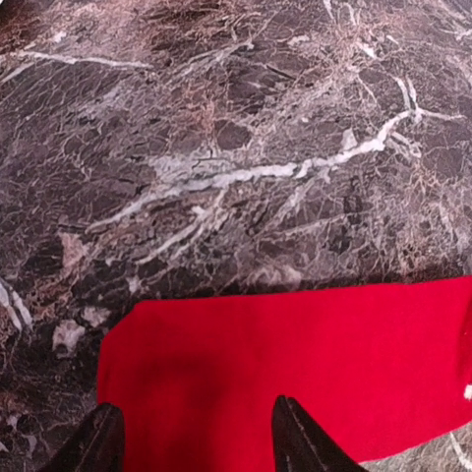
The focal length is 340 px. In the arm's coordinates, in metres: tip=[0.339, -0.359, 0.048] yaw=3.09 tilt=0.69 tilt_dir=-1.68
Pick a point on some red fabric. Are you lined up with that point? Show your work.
Red fabric: at (379, 359)
Spot straight below the gripper: (193, 397)
Gap right in the picture ~ 0.077 m
Gap up in the picture ~ 0.008 m
Picture right, in the arm's axes = (cos(yaw), sin(yaw)) = (cos(3.09), sin(3.09)) = (-0.999, 0.052)
Picture up, in the arm's axes = (-sin(yaw), cos(yaw)) = (-0.052, -0.999)
Move = gap right * picture right + gap up * picture up = 0.077 * (-0.999, 0.052) + 0.008 * (-0.052, -0.999) = (-0.077, -0.004) m
Goal = tip + move = (0.339, -0.359) + (-0.077, -0.004) = (0.262, -0.363) m
Distance to move = sqrt((-0.077)**2 + (-0.004)**2) = 0.077 m
Lined up (within 0.02 m)? 0.077 >= 0.02, so no
